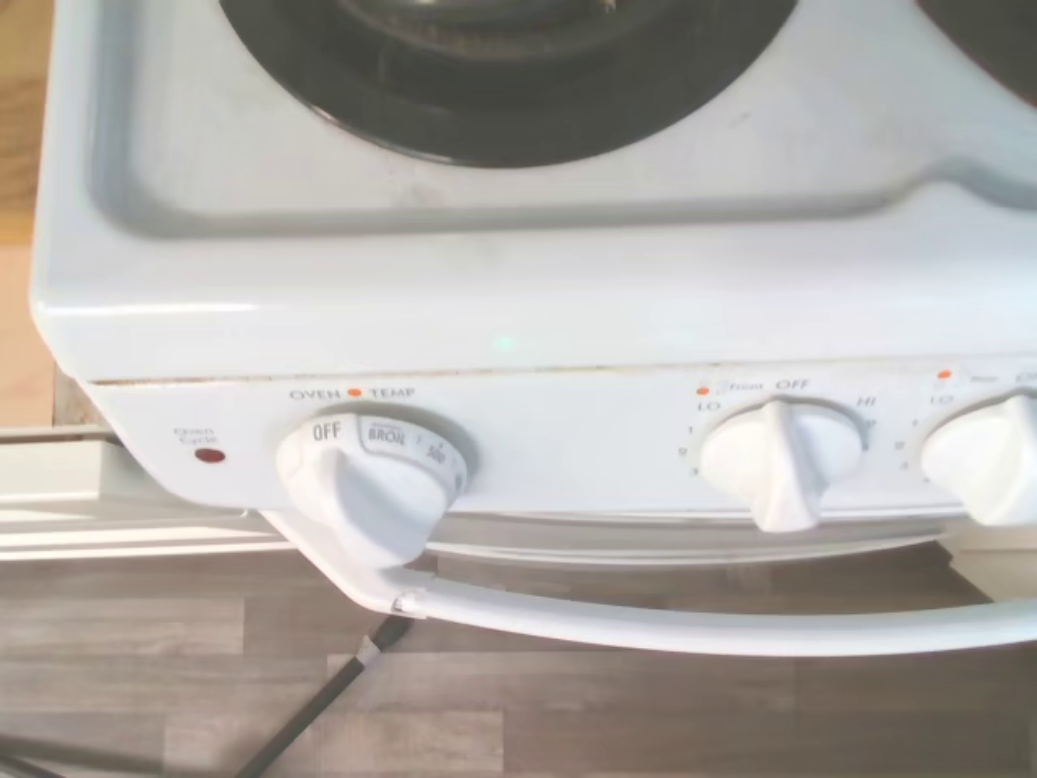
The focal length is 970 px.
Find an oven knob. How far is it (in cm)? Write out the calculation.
Location: (365, 478)
Edge pixels: (298, 430), (436, 523)
Apparent size = √((436 - 298)² + (523 - 430)²) = 166 px
Physical size ≈ 5.2 cm
Depth = focal length × physical size / apparent size = 970 × 5.2 / 166 = 30.4 cm
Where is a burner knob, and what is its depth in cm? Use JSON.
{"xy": [785, 459], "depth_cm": 28.5}
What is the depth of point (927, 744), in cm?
113.6
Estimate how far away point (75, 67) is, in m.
0.265
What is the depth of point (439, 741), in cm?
115.3
